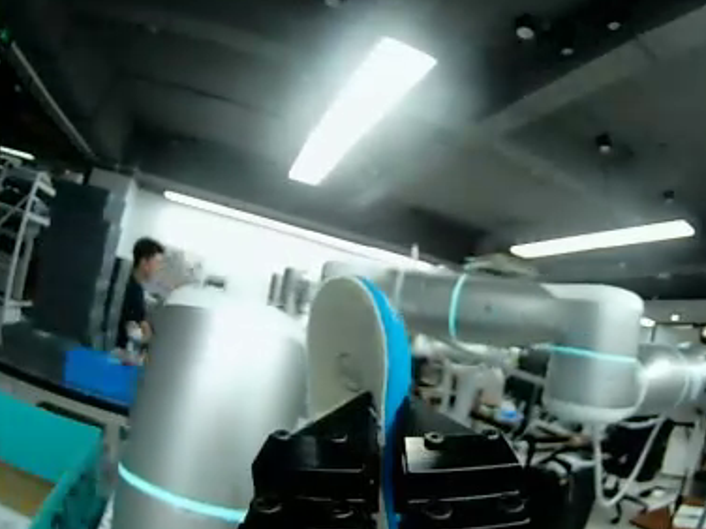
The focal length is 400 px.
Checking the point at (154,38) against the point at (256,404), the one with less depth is the point at (256,404).
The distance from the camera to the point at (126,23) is 2.5 m.
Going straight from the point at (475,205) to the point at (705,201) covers 2.6 m.
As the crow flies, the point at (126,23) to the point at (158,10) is 0.5 m.
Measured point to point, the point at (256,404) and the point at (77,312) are 1.8 m apart.
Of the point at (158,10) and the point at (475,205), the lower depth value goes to the point at (158,10).
